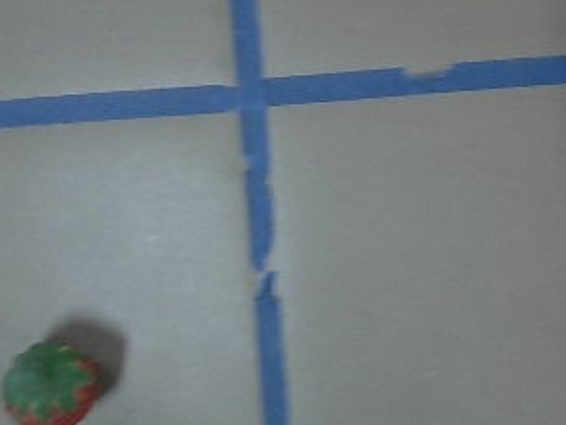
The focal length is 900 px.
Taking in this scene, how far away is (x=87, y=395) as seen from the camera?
1.116ft

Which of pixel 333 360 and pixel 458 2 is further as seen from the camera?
pixel 333 360

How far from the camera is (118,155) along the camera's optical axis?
328mm

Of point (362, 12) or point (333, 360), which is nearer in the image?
point (362, 12)

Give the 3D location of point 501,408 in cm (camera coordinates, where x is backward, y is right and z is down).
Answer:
(-32.1, 7.8, 7.0)

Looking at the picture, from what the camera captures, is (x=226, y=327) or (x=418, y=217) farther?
(x=226, y=327)

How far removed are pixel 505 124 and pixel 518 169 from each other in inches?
0.64

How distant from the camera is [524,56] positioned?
295 millimetres

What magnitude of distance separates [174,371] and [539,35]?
178mm

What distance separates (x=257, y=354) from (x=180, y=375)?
3.0 centimetres

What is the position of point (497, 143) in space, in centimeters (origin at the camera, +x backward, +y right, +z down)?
(-30.2, 7.4, -2.3)

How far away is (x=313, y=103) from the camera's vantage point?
0.312 m

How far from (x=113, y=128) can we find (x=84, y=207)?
0.031 metres

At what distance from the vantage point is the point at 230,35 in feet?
1.024

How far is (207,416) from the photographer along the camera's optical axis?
342 mm

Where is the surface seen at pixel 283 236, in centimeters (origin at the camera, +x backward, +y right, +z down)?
(-32.3, 0.0, 0.8)

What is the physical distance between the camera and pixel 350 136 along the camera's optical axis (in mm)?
311

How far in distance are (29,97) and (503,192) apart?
0.559ft

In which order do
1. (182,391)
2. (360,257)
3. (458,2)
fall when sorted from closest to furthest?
1. (458,2)
2. (360,257)
3. (182,391)

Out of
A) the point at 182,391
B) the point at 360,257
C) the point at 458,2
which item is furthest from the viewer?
the point at 182,391

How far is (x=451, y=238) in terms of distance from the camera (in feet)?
1.024

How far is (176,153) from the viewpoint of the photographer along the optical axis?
0.324 m

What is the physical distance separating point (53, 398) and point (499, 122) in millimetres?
184
